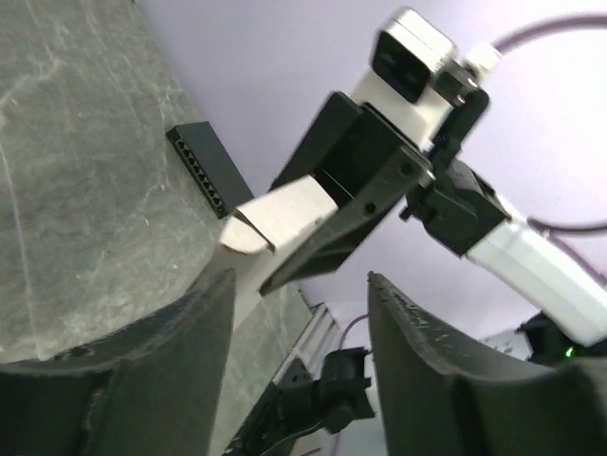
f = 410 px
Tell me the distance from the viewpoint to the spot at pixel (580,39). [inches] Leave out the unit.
23.5
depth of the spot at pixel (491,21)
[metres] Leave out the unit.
0.627
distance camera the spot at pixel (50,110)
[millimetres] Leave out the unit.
482
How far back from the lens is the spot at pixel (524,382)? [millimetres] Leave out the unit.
41
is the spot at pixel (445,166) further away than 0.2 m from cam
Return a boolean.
true
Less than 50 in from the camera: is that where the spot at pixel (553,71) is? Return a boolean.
true
